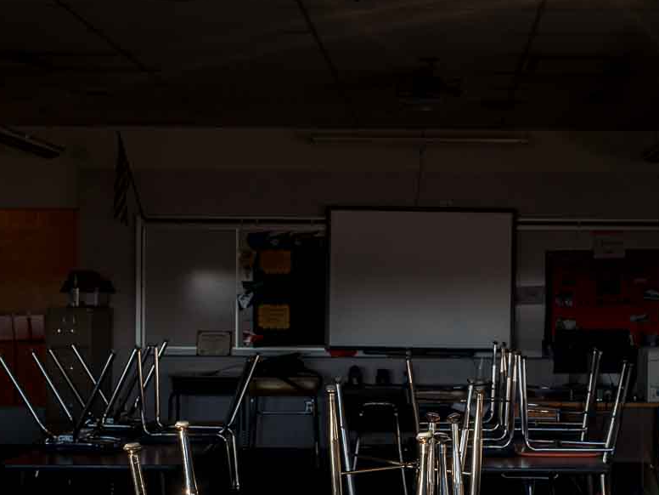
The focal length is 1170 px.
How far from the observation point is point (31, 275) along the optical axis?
9.99 metres

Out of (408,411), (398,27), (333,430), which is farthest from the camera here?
(408,411)

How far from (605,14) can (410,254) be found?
4197mm

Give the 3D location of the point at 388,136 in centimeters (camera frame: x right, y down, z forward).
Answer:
(48, -89, 952)

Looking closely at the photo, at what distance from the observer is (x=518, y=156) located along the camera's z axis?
9645 mm

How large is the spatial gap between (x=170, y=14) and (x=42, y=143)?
3373 mm

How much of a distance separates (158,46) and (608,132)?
14.1ft

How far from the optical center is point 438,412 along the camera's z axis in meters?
6.58

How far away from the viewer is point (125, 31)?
20.9 feet

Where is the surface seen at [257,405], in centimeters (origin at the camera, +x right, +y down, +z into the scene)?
(-56, 126, 939)

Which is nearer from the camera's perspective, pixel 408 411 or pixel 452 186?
pixel 408 411

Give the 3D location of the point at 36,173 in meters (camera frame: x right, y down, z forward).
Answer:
(-2.40, -0.60, 10.01)

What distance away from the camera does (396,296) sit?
9.65 metres

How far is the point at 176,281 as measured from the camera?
976 centimetres

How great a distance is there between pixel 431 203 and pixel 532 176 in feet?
2.83

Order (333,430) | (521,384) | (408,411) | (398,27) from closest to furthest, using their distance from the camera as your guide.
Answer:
(333,430), (521,384), (398,27), (408,411)

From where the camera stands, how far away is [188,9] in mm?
5876

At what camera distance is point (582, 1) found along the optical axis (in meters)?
5.45

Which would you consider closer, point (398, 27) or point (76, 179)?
point (398, 27)

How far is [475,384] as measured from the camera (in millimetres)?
3330

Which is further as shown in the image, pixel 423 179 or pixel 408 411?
pixel 423 179

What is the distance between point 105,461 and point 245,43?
9.72 feet

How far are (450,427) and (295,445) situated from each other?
25.0 feet
